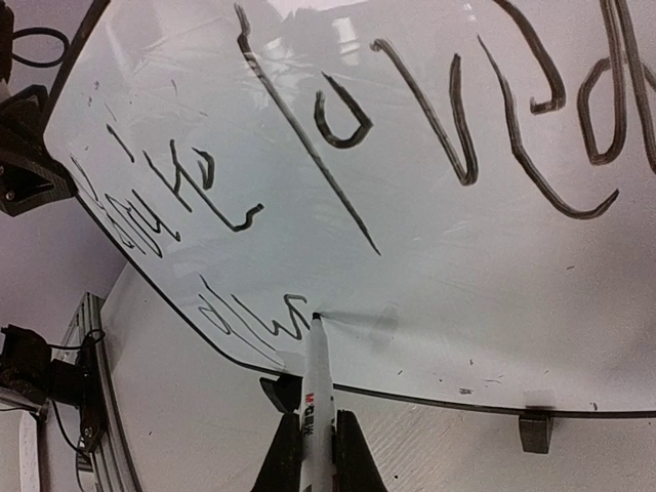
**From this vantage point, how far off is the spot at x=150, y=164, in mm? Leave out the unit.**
120

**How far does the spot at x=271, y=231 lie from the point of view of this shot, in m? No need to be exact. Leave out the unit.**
0.12

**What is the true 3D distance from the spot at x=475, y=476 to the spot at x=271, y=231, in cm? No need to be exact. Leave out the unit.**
16

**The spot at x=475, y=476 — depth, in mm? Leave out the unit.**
145

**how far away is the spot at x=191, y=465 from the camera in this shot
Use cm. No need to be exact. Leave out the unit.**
26

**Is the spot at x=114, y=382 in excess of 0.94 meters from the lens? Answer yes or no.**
No.

